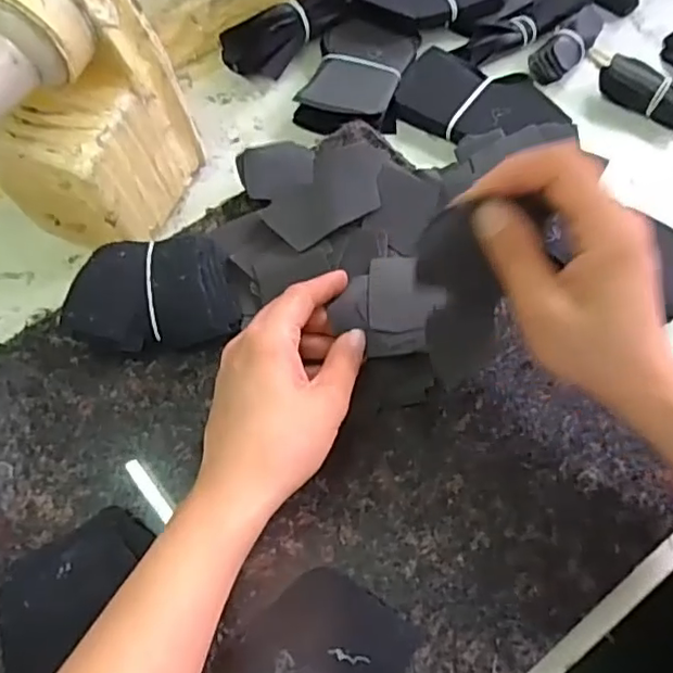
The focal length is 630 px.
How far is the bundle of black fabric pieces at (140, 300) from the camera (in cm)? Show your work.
Opposite edges: (60, 314), (239, 292)
Real span ≈ 11.9 cm
Apparent span = √((239 − 60)² + (314 − 292)²) = 180 px
Distance from the camera = focal length × real span / apparent span = 630 × 11.9 / 180 = 41.6 cm
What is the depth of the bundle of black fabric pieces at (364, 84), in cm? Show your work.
Opposite edges: (357, 18), (324, 134)
Real span ≈ 10.1 cm
Apparent span = √((357 − 324)² + (134 − 18)²) = 121 px
Distance from the camera = focal length × real span / apparent span = 630 × 10.1 / 121 = 52.6 cm
